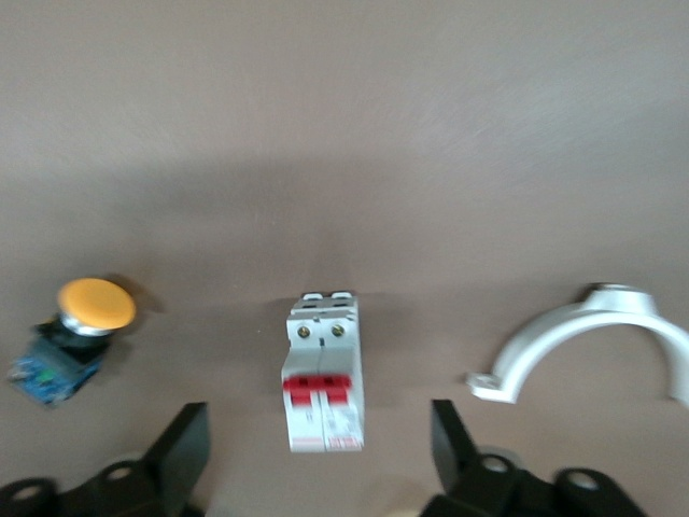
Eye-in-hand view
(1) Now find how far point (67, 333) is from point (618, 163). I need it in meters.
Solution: I get 0.336 meters.
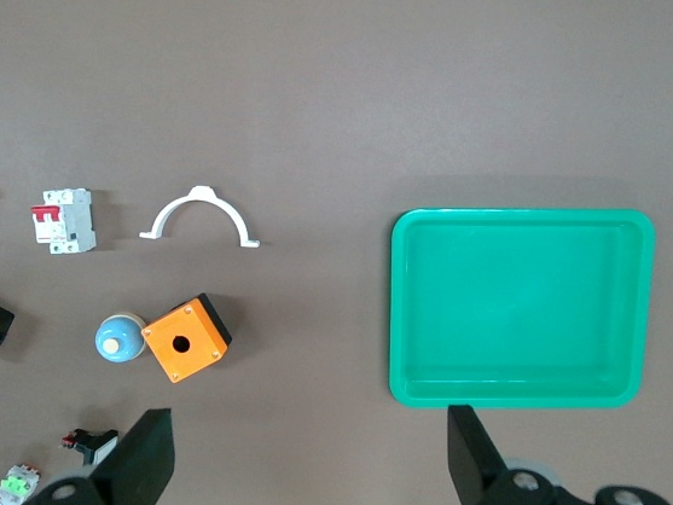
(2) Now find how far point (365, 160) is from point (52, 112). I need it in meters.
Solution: I get 0.404 meters.
